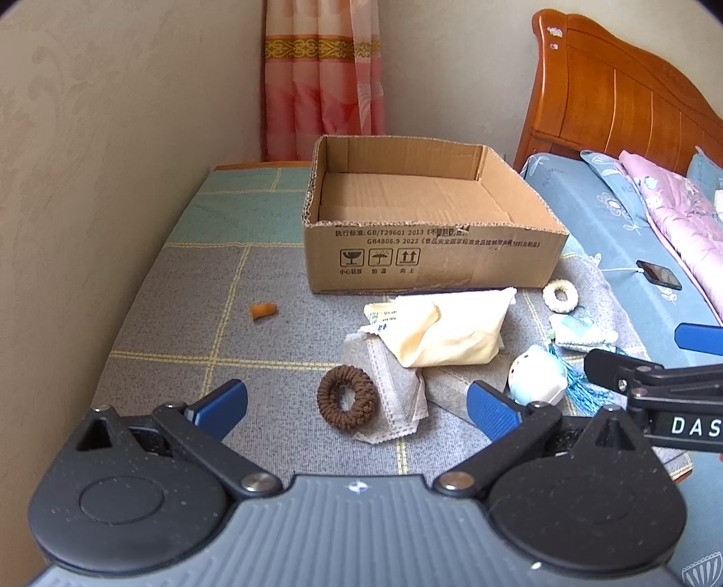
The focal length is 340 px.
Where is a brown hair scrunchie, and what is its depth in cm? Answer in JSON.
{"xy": [347, 375], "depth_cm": 22.7}
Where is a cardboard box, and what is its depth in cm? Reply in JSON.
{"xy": [400, 212], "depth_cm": 38.1}
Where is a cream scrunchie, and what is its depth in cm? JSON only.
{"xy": [561, 306], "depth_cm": 30.6}
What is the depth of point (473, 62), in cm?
97.3
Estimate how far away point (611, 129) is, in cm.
92.0
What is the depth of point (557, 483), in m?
0.052
